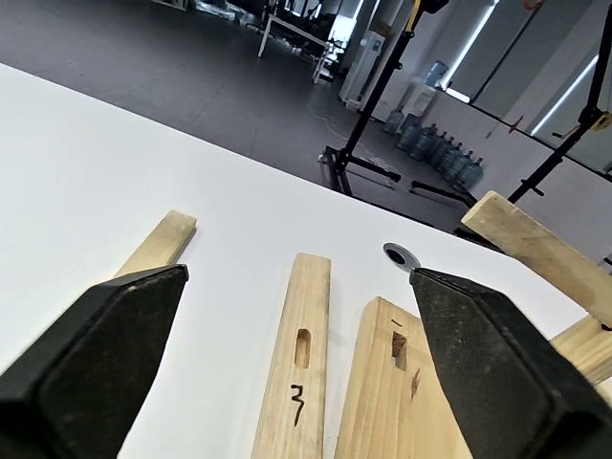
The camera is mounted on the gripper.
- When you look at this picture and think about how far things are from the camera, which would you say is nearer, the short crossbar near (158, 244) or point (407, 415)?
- point (407, 415)
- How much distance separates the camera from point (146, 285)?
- 7.4 centimetres
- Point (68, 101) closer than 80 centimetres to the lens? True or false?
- true
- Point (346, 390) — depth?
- 21.3 centimetres
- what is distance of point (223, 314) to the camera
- 22.0 centimetres
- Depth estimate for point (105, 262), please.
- 21.4 centimetres
